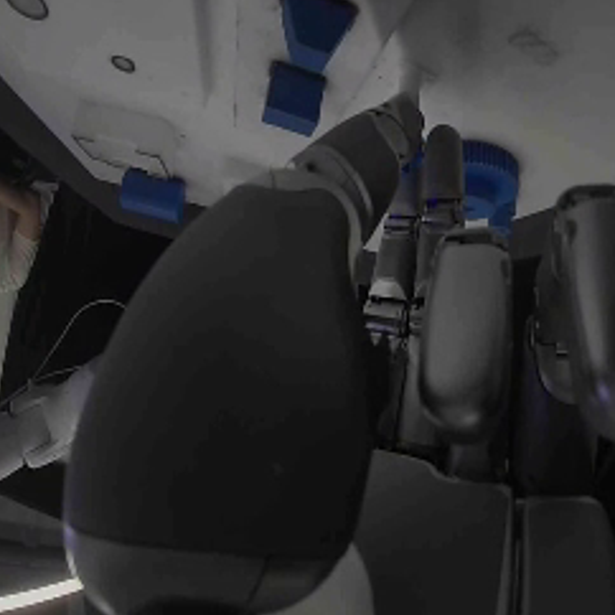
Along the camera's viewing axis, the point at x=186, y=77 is 14.7 cm out.
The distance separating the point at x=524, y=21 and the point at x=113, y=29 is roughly 16.0 cm.
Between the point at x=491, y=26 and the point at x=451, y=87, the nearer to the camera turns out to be the point at x=491, y=26.
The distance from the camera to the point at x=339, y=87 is 13.5 cm.
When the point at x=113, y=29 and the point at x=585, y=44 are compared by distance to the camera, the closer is the point at x=585, y=44.
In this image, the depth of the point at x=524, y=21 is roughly 8.4 cm.
